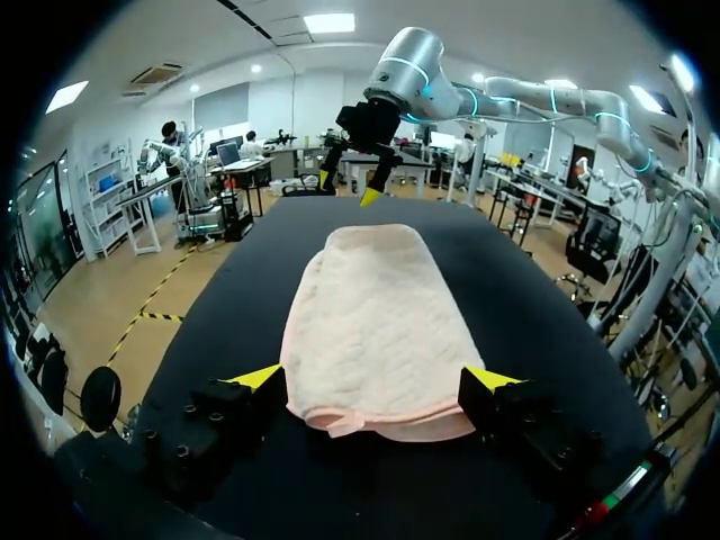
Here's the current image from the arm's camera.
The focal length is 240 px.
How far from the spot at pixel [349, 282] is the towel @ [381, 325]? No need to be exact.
Just about 3 inches.
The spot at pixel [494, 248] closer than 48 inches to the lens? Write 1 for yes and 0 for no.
1
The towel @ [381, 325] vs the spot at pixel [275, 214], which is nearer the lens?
It looks like the towel @ [381, 325] is nearer.
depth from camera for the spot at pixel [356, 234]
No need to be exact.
Somewhere near 16 inches.
